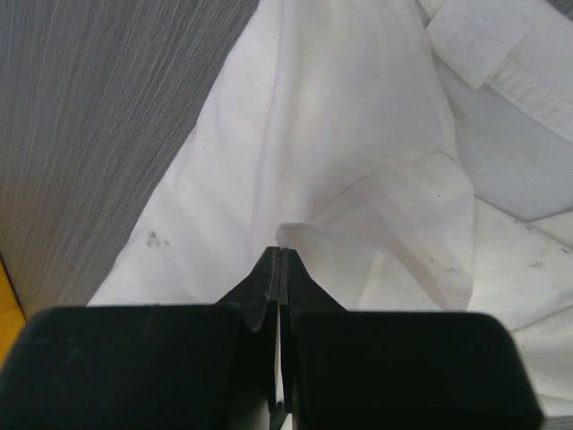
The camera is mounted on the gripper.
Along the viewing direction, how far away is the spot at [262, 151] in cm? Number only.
20.3
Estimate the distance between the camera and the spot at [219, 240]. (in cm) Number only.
24.5
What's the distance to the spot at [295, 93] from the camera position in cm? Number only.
18.0
